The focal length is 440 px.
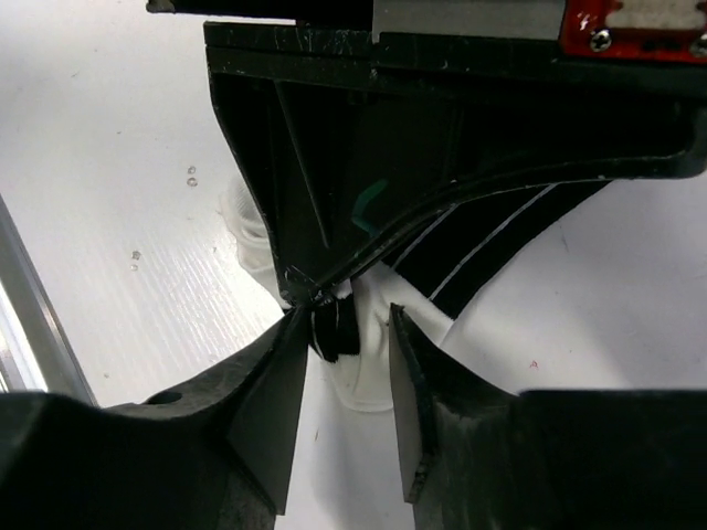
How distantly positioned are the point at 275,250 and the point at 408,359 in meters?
0.06

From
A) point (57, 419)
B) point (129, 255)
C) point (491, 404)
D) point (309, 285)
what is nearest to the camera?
point (57, 419)

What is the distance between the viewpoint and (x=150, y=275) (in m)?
0.18

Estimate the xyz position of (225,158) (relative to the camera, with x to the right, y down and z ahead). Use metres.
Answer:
(-0.056, -0.043, 0.178)

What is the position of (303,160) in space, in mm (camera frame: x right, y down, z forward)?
(-14, -25, 104)

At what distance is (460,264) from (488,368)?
0.124ft

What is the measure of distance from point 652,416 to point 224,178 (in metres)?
0.17

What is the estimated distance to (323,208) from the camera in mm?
116

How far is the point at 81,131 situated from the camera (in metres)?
0.19

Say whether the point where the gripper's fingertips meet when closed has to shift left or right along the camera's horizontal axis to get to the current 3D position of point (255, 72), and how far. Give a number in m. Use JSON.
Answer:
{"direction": "left", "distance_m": 0.017}

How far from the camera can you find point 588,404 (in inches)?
1.31

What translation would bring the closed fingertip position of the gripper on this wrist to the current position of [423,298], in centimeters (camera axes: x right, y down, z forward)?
(2.7, -0.6, 0.3)

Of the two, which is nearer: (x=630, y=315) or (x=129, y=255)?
(x=630, y=315)

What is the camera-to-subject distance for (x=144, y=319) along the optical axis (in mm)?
178

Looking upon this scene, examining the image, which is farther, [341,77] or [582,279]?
[582,279]

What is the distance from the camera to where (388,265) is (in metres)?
0.15

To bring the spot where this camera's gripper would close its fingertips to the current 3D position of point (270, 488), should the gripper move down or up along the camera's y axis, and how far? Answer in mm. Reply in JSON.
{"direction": "down", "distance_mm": 28}

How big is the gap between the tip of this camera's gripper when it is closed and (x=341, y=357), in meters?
0.02

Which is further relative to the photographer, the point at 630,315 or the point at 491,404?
the point at 630,315

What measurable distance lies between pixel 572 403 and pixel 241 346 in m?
0.15

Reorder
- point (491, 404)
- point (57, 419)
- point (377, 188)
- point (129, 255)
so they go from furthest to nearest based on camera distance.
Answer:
point (129, 255) > point (377, 188) > point (491, 404) > point (57, 419)

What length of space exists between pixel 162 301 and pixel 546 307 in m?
0.15

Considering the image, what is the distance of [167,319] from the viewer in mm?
176

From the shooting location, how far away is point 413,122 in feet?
0.29

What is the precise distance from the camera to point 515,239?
15.1 cm

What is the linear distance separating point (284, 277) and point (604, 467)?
0.398ft

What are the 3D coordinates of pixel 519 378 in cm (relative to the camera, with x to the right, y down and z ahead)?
(5.4, 4.0, 14.9)
